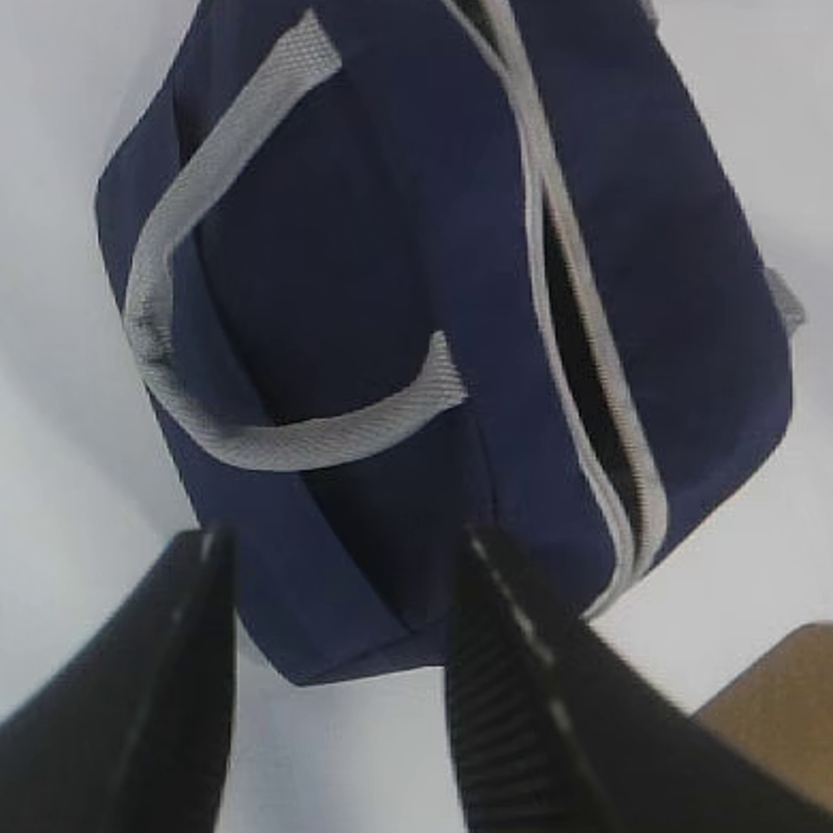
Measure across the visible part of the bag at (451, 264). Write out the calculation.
True size ≈ 20.6 cm
Endpoints: (146, 380), (717, 164)
Size in pixels = √((717 − 146)² + (380 − 164)²) = 610 px
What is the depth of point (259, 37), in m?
0.316
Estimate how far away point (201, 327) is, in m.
0.371
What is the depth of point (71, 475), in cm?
45.9
